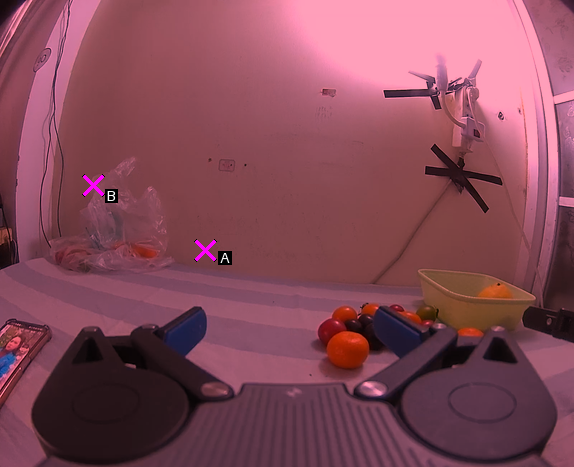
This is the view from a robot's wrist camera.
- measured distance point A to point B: 301 mm.
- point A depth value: 564 mm.
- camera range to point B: 453 mm.
